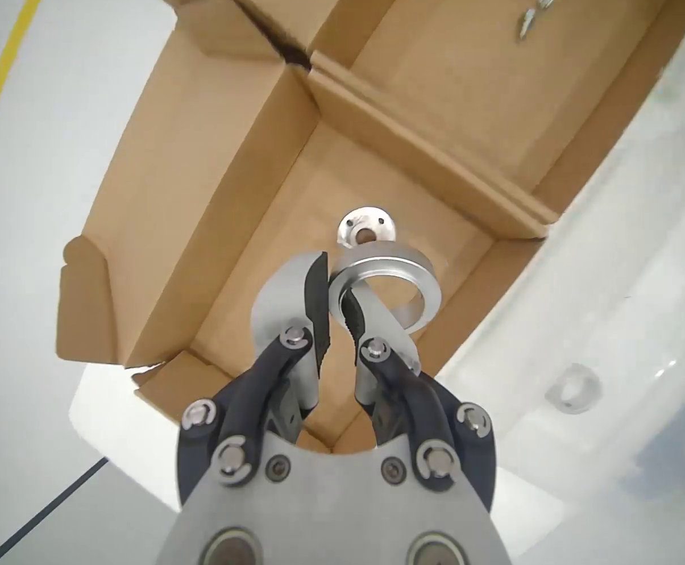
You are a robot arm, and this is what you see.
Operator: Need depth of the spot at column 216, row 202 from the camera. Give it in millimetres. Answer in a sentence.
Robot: The distance from the camera to the spot at column 216, row 202 is 221mm.
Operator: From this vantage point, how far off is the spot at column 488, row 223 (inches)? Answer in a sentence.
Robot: From the viewpoint of this photo, the spot at column 488, row 223 is 9.2in away.
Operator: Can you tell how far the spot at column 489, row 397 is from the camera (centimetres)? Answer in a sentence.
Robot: Along the camera's viewing axis, the spot at column 489, row 397 is 28.0cm out.
